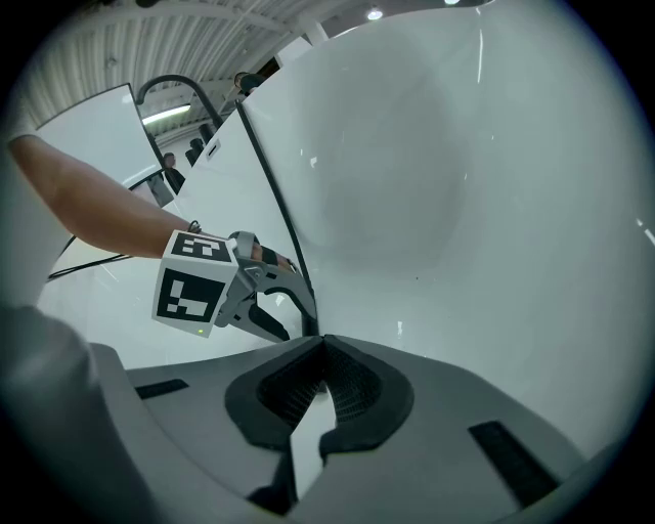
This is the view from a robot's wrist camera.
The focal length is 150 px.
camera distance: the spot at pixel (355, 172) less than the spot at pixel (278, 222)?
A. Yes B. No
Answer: A. Yes
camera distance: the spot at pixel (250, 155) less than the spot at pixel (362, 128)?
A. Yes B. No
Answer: B. No
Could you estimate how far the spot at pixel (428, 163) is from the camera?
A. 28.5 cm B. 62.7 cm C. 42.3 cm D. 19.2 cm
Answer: D. 19.2 cm
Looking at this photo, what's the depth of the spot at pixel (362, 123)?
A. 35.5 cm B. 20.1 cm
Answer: B. 20.1 cm
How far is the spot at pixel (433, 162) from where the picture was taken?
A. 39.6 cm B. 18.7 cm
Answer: B. 18.7 cm
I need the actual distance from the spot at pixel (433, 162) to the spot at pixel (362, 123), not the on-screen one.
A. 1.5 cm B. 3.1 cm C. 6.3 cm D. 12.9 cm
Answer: D. 12.9 cm
